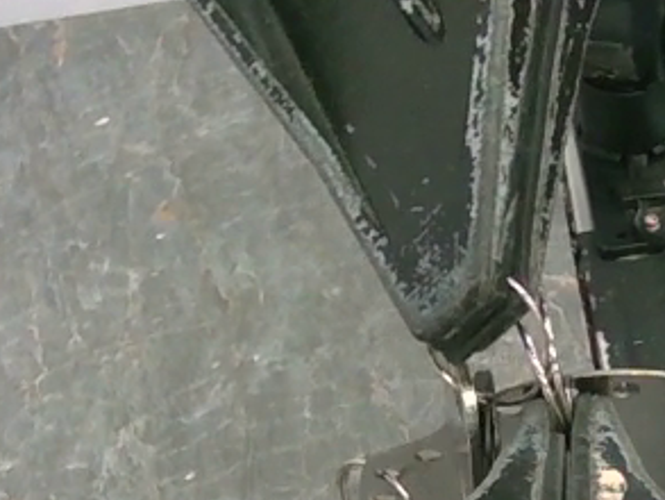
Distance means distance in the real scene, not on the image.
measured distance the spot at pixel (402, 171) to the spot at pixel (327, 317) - 48 centimetres
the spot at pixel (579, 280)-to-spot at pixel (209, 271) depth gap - 9 centimetres
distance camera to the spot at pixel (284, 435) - 56 centimetres
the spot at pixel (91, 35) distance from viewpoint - 88 centimetres
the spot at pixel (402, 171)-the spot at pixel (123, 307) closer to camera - The spot at pixel (402, 171)
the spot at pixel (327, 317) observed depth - 61 centimetres
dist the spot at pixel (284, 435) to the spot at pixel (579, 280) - 19 centimetres
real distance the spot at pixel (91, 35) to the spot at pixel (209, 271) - 31 centimetres
